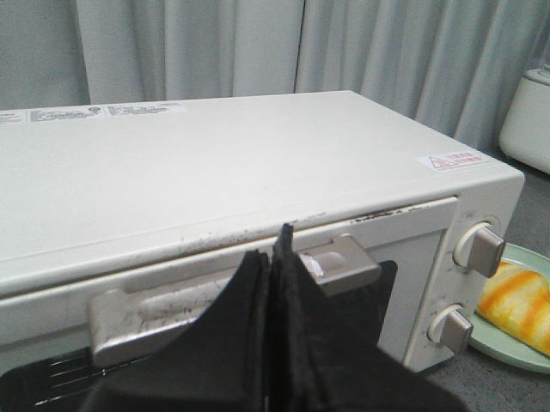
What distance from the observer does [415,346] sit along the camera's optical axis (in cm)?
32.8

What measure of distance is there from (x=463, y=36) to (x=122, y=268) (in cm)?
74.9

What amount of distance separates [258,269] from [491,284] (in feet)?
1.336

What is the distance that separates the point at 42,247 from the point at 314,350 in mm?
146

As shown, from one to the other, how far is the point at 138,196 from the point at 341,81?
501 millimetres

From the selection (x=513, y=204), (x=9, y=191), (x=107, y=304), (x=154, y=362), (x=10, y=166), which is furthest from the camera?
(x=513, y=204)

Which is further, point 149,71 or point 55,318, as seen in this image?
point 149,71

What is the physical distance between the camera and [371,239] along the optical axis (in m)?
0.243

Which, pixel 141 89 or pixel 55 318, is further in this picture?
pixel 141 89

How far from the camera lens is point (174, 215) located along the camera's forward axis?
0.205m

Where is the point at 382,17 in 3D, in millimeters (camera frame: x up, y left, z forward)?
(251, -159, 628)

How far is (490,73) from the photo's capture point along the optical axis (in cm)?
79.3

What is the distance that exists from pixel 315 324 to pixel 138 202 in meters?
0.154

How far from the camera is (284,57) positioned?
1.943ft

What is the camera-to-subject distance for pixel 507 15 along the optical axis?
29.72 inches

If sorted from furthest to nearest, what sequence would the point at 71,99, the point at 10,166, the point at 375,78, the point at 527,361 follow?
the point at 375,78, the point at 71,99, the point at 527,361, the point at 10,166

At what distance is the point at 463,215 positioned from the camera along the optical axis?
0.278 m

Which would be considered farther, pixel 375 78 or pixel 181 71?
pixel 375 78

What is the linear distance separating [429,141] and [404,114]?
0.447m

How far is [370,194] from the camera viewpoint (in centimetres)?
24.3

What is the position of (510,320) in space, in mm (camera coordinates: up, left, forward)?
(-131, -230, 417)

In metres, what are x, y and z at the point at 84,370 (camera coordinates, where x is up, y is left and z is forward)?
(-0.086, 0.090, 0.199)

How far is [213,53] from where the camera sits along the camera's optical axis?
55.9 cm
